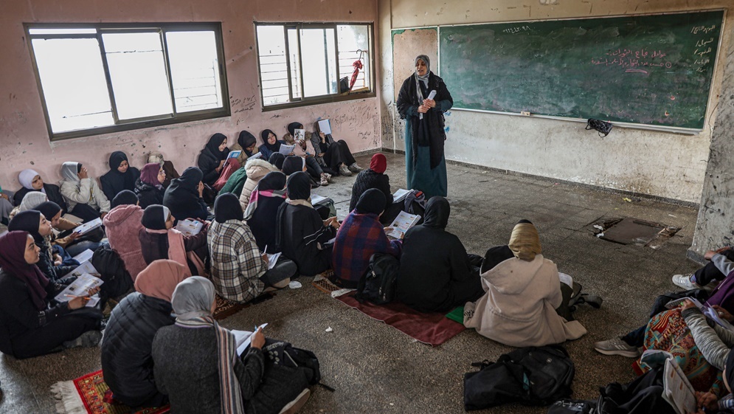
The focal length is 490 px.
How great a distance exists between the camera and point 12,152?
225 inches

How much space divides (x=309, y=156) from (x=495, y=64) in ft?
10.3

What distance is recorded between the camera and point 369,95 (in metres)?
9.24

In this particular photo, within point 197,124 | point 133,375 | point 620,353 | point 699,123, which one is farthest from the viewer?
point 197,124

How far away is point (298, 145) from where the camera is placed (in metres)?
8.18

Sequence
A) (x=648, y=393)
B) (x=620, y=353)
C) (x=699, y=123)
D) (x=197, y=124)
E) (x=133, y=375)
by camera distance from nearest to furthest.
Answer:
(x=648, y=393) < (x=133, y=375) < (x=620, y=353) < (x=699, y=123) < (x=197, y=124)

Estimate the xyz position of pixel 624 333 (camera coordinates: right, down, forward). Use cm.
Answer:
(179, 88, 343)

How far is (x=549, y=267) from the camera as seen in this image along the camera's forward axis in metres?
3.15

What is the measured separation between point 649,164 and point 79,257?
6374 millimetres

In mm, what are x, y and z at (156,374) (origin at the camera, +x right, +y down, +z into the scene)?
(-1012, 806, 2377)

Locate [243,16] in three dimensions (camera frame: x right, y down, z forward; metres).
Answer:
(-1.83, -2.81, 7.29)

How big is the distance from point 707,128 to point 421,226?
409 centimetres

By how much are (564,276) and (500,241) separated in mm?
1453

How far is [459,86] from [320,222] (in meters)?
4.61

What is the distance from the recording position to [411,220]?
438cm

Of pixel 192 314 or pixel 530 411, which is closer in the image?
pixel 192 314

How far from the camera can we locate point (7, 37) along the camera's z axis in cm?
547

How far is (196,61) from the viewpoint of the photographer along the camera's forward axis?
7070 mm

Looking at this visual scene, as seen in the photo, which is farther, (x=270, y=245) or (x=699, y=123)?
(x=699, y=123)

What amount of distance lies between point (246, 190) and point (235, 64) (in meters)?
3.01

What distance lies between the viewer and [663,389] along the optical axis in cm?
203

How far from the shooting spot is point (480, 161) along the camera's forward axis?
8031 mm

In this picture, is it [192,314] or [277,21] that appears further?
[277,21]
